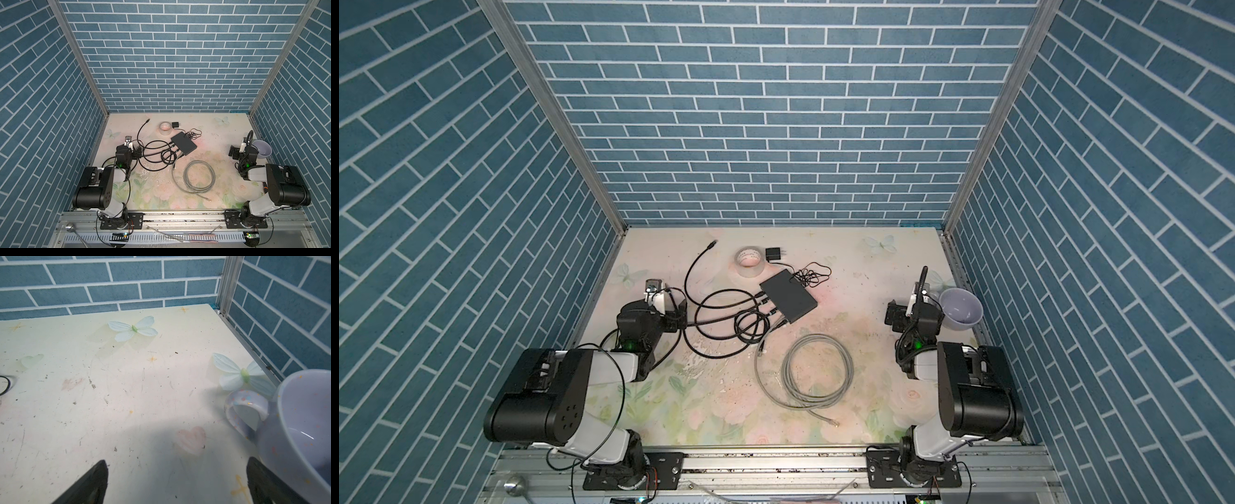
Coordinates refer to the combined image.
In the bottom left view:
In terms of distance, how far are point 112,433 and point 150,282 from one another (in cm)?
35.2

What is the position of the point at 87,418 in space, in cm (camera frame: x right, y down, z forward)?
(-10.0, 4.8, 18.7)

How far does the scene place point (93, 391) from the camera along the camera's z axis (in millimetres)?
214

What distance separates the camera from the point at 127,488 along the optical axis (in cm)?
13.8

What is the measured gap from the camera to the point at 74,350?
0.910 feet

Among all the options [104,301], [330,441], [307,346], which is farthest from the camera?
[104,301]

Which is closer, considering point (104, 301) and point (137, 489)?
point (137, 489)

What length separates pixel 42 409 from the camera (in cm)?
19.8

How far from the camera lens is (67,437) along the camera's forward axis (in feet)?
0.57

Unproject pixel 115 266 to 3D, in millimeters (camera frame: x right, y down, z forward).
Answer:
(-114, -242, 338)

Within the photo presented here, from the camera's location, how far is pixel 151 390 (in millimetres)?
212

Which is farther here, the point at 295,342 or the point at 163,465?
the point at 295,342

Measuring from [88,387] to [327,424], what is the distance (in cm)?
30.1

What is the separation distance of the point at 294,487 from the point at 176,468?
0.327 feet

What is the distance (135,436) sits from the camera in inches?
6.70

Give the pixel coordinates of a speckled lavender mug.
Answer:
(321, 438)

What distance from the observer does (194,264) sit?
1.167 ft

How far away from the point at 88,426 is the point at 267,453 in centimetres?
19.5
